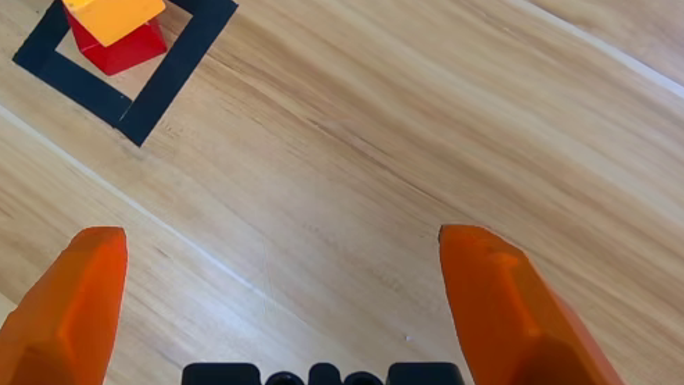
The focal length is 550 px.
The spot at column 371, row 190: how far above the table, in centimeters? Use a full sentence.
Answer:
The spot at column 371, row 190 is 0.0 cm above the table.
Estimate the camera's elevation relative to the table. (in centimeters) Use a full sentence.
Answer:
The lens's height over the table is 30.6 cm.
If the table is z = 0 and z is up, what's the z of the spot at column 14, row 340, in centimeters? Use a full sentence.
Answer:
Relative to the table, the height of the spot at column 14, row 340 is 21.3 cm.
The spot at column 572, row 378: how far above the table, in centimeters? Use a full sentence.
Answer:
The spot at column 572, row 378 is 20.3 cm above the table.
